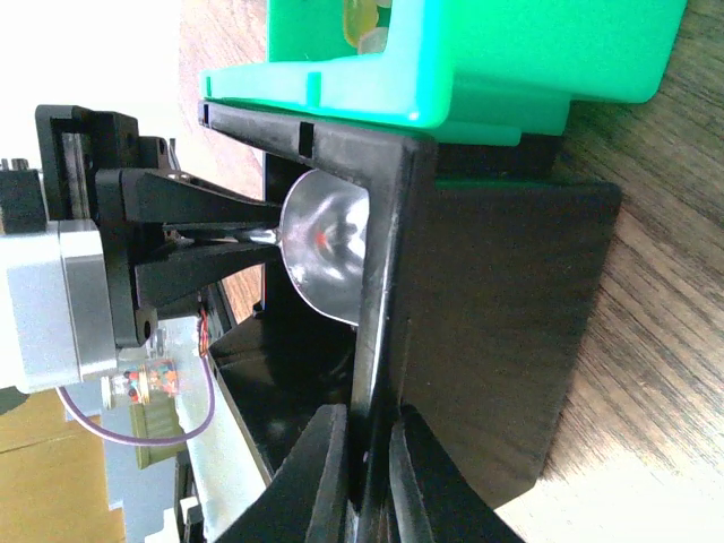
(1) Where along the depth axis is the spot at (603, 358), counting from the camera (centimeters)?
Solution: 12.4 cm.
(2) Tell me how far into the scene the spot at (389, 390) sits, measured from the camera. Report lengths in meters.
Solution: 0.077 m.
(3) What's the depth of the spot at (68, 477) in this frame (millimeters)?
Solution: 3227 mm.
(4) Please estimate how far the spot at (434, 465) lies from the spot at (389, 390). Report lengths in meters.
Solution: 0.016 m.
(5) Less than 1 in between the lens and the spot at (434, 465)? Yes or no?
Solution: No.
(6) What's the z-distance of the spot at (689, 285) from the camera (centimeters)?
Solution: 10.4 cm.
